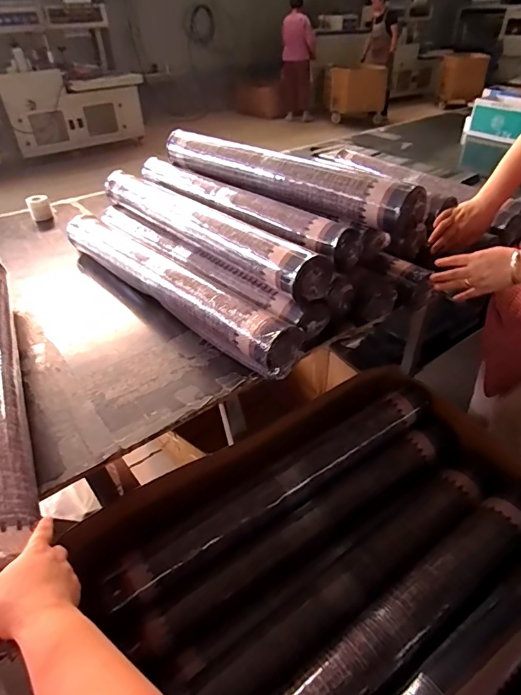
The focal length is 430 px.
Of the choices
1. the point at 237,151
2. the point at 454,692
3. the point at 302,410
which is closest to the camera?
the point at 454,692

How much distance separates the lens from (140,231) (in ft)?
3.696

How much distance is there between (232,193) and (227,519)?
0.755 meters

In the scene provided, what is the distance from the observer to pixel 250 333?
2.522ft

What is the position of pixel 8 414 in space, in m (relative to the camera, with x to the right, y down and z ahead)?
(-0.369, 0.098, 0.627)

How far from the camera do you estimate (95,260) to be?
1.127 meters

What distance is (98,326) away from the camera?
97.8 centimetres

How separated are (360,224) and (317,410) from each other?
0.415 metres

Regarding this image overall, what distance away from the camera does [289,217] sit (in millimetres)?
955

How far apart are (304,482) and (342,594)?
21.2cm

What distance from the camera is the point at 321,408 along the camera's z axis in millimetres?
956

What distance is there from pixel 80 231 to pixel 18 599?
941mm

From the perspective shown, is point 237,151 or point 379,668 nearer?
point 379,668

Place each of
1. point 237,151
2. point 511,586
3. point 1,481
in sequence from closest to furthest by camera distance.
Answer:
point 1,481
point 511,586
point 237,151

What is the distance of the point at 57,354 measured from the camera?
89.1 centimetres

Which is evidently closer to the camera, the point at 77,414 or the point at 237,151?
the point at 77,414

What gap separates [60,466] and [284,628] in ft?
1.453

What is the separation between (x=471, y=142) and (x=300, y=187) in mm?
1601

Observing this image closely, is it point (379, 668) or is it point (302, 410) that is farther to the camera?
point (302, 410)

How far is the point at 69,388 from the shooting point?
805 mm

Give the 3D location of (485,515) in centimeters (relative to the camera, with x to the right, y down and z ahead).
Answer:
(41.9, 31.2, 79.7)

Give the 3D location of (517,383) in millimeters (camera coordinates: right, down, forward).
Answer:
(600, 85, 1000)

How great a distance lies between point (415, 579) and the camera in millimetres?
713
